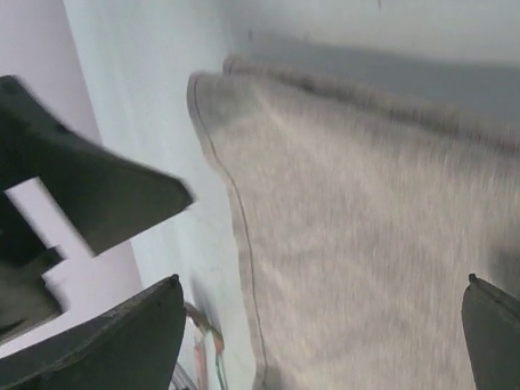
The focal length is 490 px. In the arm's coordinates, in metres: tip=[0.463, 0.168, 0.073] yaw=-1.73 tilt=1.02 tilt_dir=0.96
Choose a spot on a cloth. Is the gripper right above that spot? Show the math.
Cloth: at (396, 194)
Spot straight below the gripper: (450, 233)
Gap right in the image ~ -0.029 m
Gap up in the image ~ 0.004 m
Image right, in the arm's axes = (cos(yaw), sin(yaw)) = (cos(-1.73), sin(-1.73)) = (-0.159, -0.987)
Image up, in the arm's axes = (-sin(yaw), cos(yaw)) = (0.987, -0.159)
Move = gap right * image right + gap up * image up = -0.029 * (-0.159, -0.987) + 0.004 * (0.987, -0.159) = (0.009, 0.028) m
New position = tip + move = (0.463, 0.168) + (0.009, 0.028) = (0.472, 0.196) m
Length of the move = sqrt(0.009**2 + 0.028**2) = 0.029 m
Lined up (within 0.02 m)? 0.029 >= 0.02, so no
